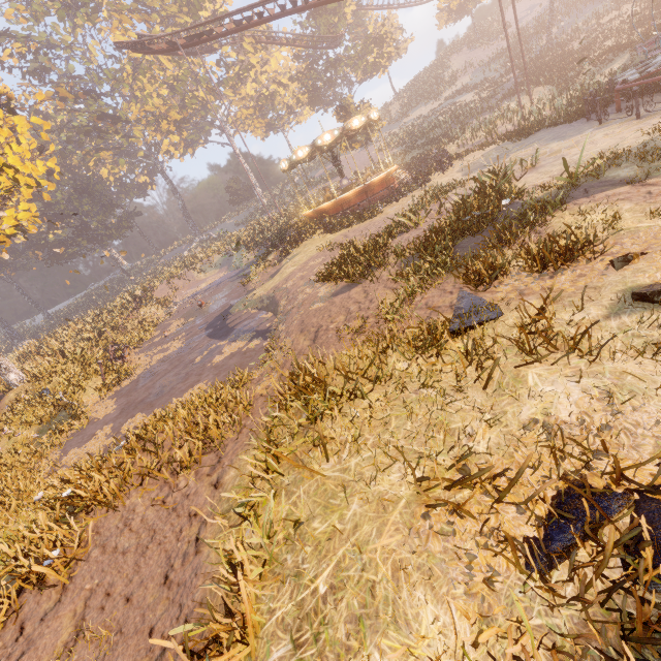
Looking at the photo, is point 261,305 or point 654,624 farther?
point 261,305

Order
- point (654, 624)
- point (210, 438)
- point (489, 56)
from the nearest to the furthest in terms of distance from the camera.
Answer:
1. point (654, 624)
2. point (210, 438)
3. point (489, 56)

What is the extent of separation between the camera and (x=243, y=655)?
2.10 meters

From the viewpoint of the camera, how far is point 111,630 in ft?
11.0

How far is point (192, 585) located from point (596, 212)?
8464mm

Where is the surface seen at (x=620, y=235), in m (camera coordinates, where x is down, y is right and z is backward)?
(-1.46, 4.46, -5.09)

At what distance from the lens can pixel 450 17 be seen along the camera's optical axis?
5288cm

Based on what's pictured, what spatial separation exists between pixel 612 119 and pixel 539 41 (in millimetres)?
40596

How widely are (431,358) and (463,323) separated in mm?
700

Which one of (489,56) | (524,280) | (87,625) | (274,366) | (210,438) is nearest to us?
(87,625)

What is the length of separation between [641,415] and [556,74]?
129 feet

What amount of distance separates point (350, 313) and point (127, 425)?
276 inches

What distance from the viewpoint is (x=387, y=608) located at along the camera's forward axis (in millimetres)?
2070

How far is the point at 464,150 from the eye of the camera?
24.5m

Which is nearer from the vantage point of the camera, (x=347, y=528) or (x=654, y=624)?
(x=654, y=624)

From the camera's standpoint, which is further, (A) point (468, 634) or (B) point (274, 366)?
(B) point (274, 366)

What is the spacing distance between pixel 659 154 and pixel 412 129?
136 ft

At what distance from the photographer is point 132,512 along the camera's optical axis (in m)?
4.69

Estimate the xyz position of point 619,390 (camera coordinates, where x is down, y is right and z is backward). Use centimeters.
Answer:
(53, 255, -291)

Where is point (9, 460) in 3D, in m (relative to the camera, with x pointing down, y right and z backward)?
(3.80, -9.39, -9.68)

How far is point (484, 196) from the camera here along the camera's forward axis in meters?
9.45

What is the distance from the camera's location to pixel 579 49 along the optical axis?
30391mm

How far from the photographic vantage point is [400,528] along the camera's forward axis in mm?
2373
